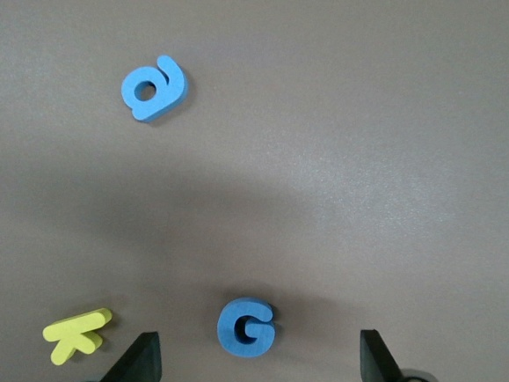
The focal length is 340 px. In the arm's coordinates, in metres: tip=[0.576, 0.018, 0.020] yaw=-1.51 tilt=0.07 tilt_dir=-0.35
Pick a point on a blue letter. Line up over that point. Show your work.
Blue letter: at (244, 326)
Where the gripper would land: (261, 321)
Gap right in the image ≈ -0.009 m
Gap up in the image ≈ -0.004 m
Image right, in the arm's axes = (cos(yaw), sin(yaw)) = (cos(-1.51), sin(-1.51)) = (0.061, -0.998)
Image up, in the arm's axes = (-sin(yaw), cos(yaw)) = (0.998, 0.061)
Move = gap right × image right + gap up × image up = -0.009 × (0.061, -0.998) + (-0.004) × (0.998, 0.061) = (-0.005, 0.009) m
Goal = tip + move = (0.576, 0.018) + (-0.005, 0.009) = (0.571, 0.027) m
Distance to move = √((-0.005)² + 0.009²) = 0.010 m
Lined up to begin with (within 0.02 m)? 0.010 < 0.02, so yes
